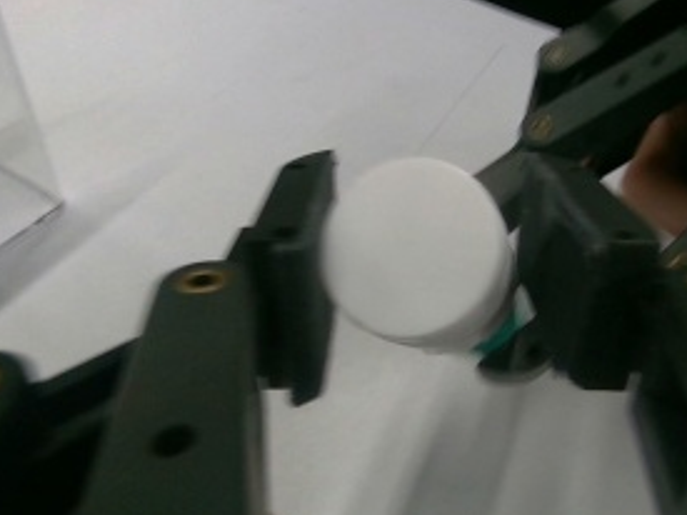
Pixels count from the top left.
Question: Give the 3D distance separating the surface at column 430, row 103 and the surface at column 513, row 163. Report lengths in inches. Number only.
Answer: 8.0

Question: Tell me the distance from the camera to the surface at column 303, row 3. Report lengths in inches. Number only.
Answer: 15.2

Question: For this photo, is the surface at column 208, row 76 or the surface at column 341, row 373 closer to the camera?
Answer: surface at column 341, row 373

Question: checking depth order, the surface at column 485, row 346 or the surface at column 430, row 103 nearer the camera?
Answer: surface at column 485, row 346

